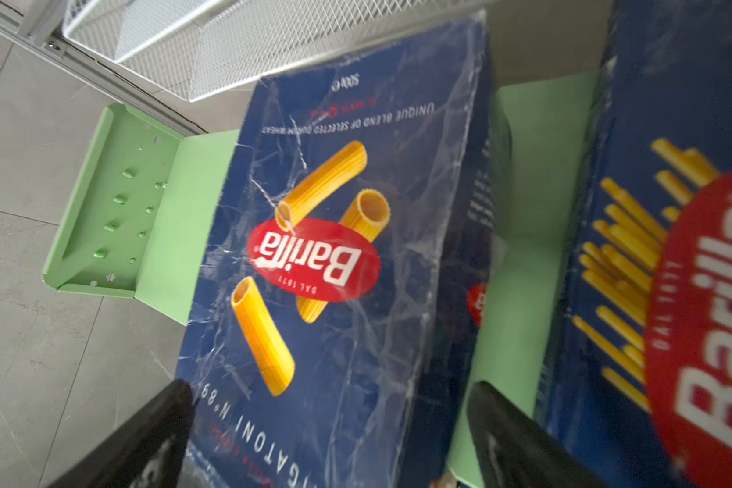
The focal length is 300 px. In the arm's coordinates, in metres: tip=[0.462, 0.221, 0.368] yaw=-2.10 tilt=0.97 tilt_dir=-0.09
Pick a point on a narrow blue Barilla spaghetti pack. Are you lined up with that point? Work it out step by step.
Narrow blue Barilla spaghetti pack: pixel (680, 235)
Spot straight below the gripper: (350, 390)
Offset right in the image ≈ 0.101 m
Offset up in the image ≈ 0.043 m
Image right, in the arm's axes = (cos(yaw), sin(yaw)) = (cos(-2.10), sin(-2.10)) = (-0.505, -0.863)
Image up, in the arm's axes = (-sin(yaw), cos(yaw)) = (0.863, -0.505)
Move = offset right · image right + offset up · image up = 0.101 · (-0.505, -0.863) + 0.043 · (0.863, -0.505) = (-0.014, -0.109) m
New position = tip + move = (0.462, 0.221) + (-0.014, -0.109) = (0.448, 0.112) m
Distance to move = √((-0.014)² + (-0.109)²) = 0.110 m
Lined up (within 0.02 m)? 0.110 ≥ 0.02, so no
